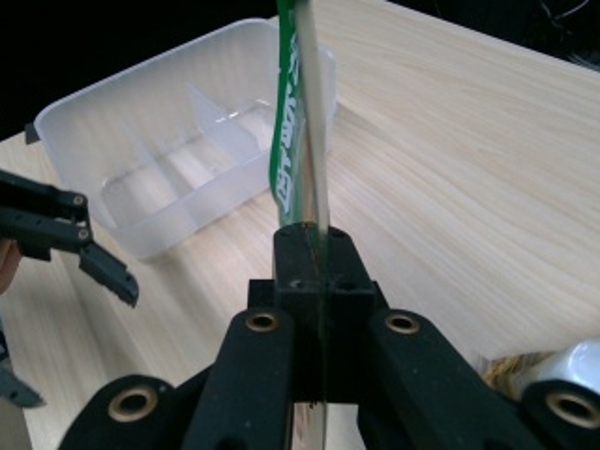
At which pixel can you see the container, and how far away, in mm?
(180,149), 427 mm

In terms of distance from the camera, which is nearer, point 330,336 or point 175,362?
point 330,336

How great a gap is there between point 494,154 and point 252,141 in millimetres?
217

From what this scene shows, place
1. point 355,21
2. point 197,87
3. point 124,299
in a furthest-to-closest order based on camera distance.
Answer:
point 355,21, point 197,87, point 124,299

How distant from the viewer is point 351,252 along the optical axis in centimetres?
9.1

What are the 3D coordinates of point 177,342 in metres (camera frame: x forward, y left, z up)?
(0.288, 0.089, -0.085)

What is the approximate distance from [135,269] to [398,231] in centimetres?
21.9

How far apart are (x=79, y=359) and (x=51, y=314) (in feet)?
0.179

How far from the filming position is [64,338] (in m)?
0.297

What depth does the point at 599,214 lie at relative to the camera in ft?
1.069

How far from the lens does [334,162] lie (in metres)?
0.394

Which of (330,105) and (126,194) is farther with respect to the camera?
(126,194)

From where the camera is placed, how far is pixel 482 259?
0.310m

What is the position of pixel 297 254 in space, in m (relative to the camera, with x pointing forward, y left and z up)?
(0.090, 0.001, -0.006)

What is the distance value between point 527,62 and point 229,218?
37.3 centimetres

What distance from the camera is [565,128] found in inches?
15.44

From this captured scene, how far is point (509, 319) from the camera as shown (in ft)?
0.913

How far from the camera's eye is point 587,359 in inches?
8.78
